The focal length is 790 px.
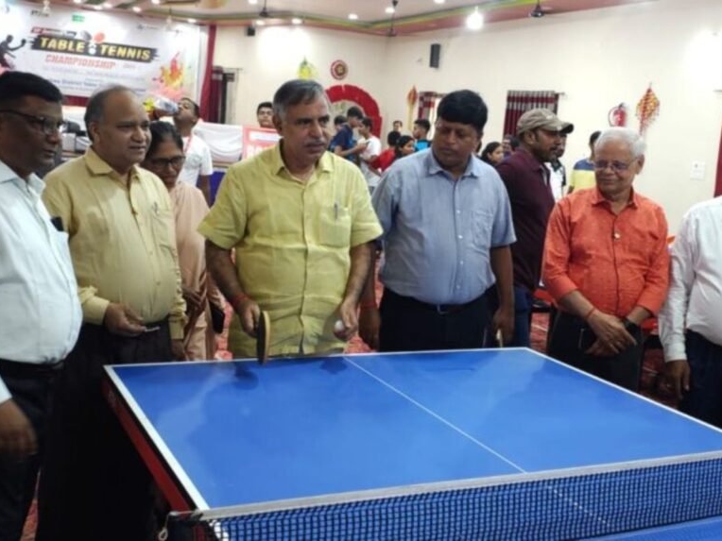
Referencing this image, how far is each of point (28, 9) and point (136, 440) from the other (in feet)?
45.9

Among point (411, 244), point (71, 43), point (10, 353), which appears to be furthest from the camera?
point (71, 43)

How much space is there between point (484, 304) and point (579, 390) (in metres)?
0.77

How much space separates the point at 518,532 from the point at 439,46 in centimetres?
1406

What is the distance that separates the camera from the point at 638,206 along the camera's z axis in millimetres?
3290

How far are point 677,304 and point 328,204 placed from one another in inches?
58.7

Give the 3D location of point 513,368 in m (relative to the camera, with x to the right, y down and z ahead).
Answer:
(0.58, 0.37, 2.97)

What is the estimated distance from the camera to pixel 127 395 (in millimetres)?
2290

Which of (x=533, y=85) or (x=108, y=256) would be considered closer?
(x=108, y=256)

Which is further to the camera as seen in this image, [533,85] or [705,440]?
[533,85]

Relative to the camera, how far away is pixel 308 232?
2.87 meters

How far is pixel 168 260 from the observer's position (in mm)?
2847

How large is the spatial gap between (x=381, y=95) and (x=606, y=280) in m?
14.5

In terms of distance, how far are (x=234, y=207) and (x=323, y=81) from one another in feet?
46.8

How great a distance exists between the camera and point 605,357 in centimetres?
330

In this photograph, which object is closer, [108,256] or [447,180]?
[108,256]

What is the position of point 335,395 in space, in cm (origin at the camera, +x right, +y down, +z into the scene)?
(-8, 39, 248)

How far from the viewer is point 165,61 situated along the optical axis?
15317 mm

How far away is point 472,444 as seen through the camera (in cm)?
214

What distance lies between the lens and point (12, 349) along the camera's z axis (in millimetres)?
2060

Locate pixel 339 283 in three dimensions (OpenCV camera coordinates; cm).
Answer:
(-8, 5, 295)

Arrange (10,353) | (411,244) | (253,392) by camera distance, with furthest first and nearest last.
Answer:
(411,244) > (253,392) > (10,353)

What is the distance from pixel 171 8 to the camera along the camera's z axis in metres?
14.6
